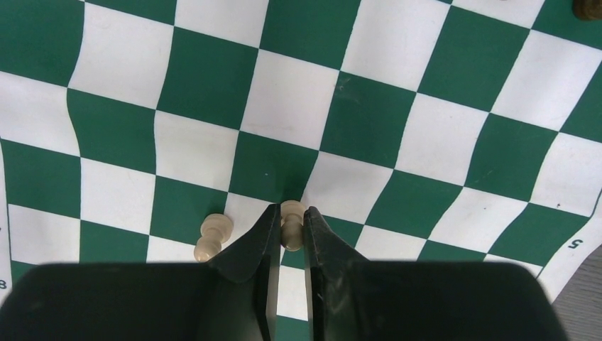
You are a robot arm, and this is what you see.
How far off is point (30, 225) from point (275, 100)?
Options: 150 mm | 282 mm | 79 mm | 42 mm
150 mm

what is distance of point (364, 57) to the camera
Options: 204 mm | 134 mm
134 mm

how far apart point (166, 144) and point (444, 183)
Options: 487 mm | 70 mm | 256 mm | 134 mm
134 mm

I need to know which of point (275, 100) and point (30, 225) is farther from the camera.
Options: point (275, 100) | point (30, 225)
point (30, 225)

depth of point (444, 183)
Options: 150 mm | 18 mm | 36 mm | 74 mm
150 mm

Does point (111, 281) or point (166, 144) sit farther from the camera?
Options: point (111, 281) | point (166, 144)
point (166, 144)

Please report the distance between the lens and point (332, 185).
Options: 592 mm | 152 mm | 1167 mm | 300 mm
152 mm

